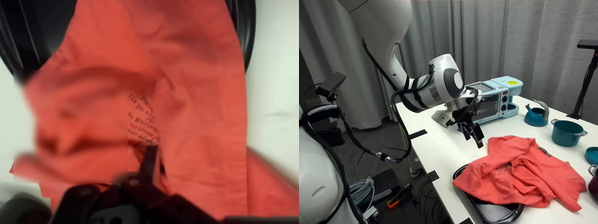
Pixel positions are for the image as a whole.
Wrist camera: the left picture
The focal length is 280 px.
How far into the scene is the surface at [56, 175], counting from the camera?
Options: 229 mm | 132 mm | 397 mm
397 mm
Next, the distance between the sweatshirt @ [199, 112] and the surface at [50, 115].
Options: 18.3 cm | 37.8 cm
18.3 cm
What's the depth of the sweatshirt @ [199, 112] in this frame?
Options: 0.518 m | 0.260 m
0.260 m
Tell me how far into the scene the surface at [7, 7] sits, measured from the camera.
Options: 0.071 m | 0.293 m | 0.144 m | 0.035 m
0.293 m
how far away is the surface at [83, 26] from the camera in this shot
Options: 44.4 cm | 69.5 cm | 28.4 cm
28.4 cm
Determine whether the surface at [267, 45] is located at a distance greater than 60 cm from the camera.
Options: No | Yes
No
